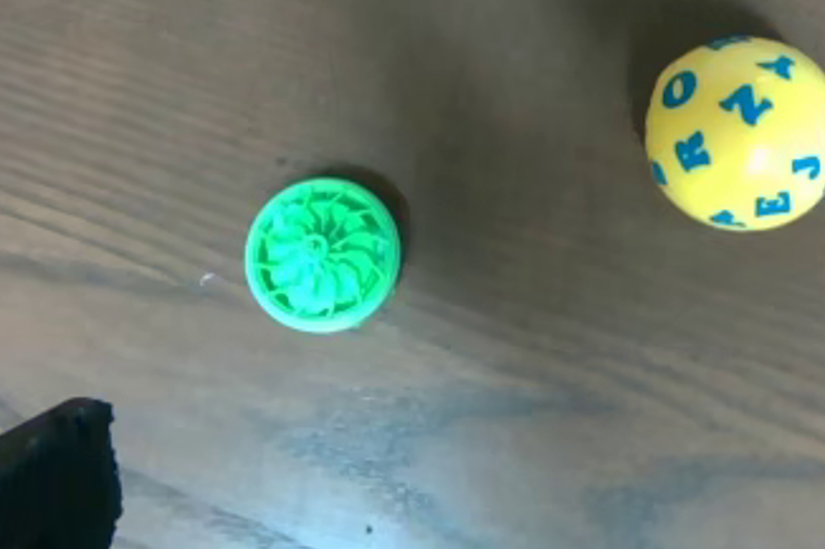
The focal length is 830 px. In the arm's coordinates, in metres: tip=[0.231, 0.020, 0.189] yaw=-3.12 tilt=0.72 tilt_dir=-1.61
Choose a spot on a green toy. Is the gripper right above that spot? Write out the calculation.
Green toy: pixel (325, 239)
Going straight down, the gripper lands at: (465, 401)
Offset right in the picture ≈ -0.048 m
Offset up in the picture ≈ 0.052 m
Picture right, in the arm's axes = (cos(yaw), sin(yaw)) = (cos(-3.12), sin(-3.12)) = (-1.000, -0.022)
Picture up, in the arm's axes = (-sin(yaw), cos(yaw)) = (0.022, -1.000)
Move = offset right × picture right + offset up × picture up = -0.048 × (-1.000, -0.022) + 0.052 × (0.022, -1.000) = (0.049, -0.051) m
Target = tip + move = (0.231, 0.020) + (0.049, -0.051) = (0.280, -0.031) m
Length of the move = √(0.049² + (-0.051)²) = 0.071 m
Lined up (within 0.02 m)? 0.071 ≥ 0.02, so no
